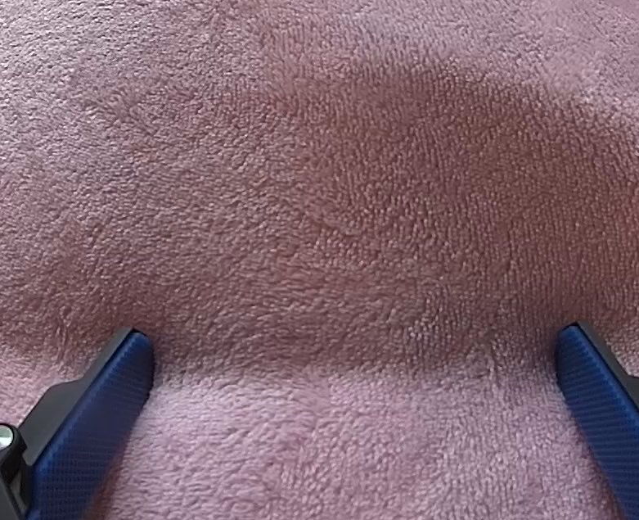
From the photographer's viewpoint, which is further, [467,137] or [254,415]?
[467,137]

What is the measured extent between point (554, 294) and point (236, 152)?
0.264 ft

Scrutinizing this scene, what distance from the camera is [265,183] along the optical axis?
0.114 metres

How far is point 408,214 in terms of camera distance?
0.111 meters

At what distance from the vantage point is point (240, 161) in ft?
0.382

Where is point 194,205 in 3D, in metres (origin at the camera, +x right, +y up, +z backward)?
(-0.029, 0.012, -0.112)

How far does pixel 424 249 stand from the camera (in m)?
0.107

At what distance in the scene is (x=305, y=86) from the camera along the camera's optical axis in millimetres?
126

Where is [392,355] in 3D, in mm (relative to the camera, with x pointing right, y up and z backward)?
(14, -19, -100)

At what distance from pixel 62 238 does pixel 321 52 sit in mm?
84

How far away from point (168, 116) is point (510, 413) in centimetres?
10.7

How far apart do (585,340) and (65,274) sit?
0.368ft

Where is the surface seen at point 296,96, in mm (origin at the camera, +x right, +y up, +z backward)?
(-6, 42, -125)

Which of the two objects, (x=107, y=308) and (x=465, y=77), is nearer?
(x=107, y=308)

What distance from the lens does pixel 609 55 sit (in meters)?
0.131

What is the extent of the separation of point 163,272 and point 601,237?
0.101 metres

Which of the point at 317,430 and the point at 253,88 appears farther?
the point at 253,88

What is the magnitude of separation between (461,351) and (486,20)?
0.335 ft

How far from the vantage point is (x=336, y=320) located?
4.01 inches

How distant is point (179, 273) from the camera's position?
106 millimetres

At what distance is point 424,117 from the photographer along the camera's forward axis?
12.1 centimetres
